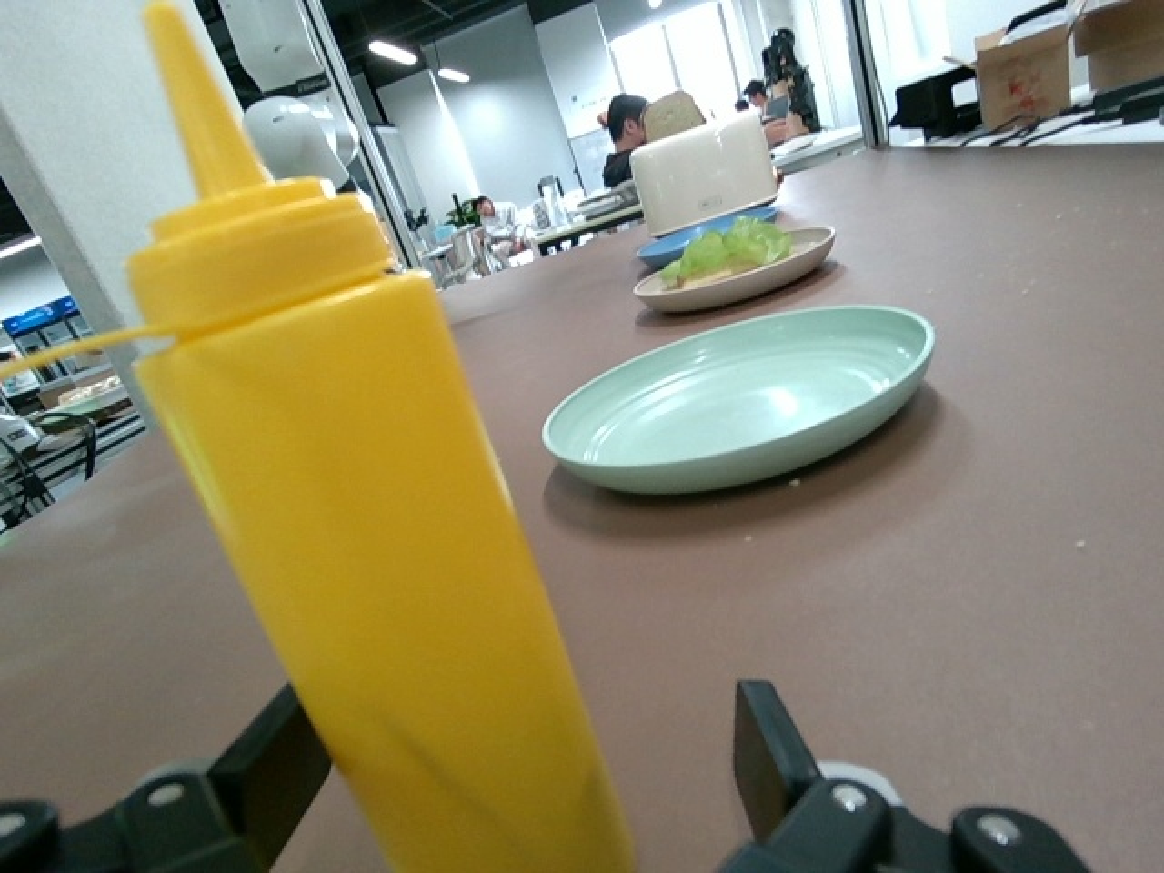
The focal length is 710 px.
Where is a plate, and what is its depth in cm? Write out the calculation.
Pixel: (793, 264)
Edges: (647, 303), (832, 244)
Size in the image = √((832 − 647)² + (303 − 244)²) = 194 px
Actual size ≈ 17.1 cm
Depth = focal length × actual size / size in the image = 710 × 17.1 / 194 = 62.6 cm
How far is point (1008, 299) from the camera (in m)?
0.411
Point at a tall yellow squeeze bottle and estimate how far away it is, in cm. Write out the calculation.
Pixel: (366, 522)
Edges: (215, 526), (470, 398)
Size in the image = √((470 − 215)² + (526 − 398)²) = 285 px
Actual size ≈ 4.2 cm
Depth = focal length × actual size / size in the image = 710 × 4.2 / 285 = 10.5 cm
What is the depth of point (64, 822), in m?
0.234
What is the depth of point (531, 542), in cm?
31.4
